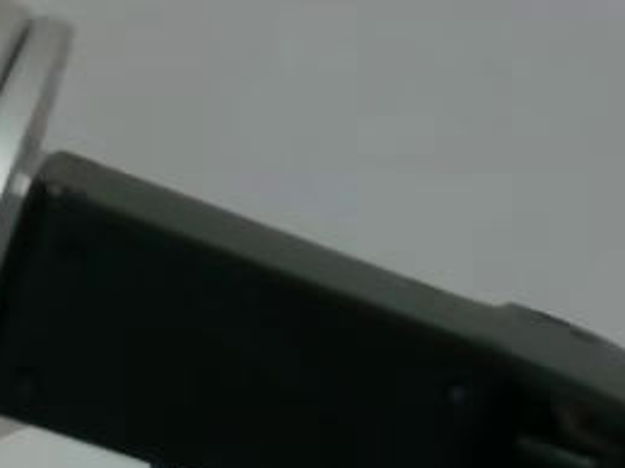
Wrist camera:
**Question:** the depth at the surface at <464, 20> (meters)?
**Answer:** 0.47 meters

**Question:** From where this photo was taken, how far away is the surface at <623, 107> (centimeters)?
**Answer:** 44 centimeters

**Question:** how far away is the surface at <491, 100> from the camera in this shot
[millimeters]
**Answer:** 475 millimeters

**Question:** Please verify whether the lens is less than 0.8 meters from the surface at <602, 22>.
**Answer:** yes

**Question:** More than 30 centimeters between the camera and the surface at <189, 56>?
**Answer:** yes

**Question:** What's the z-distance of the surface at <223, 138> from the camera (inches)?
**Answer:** 22 inches

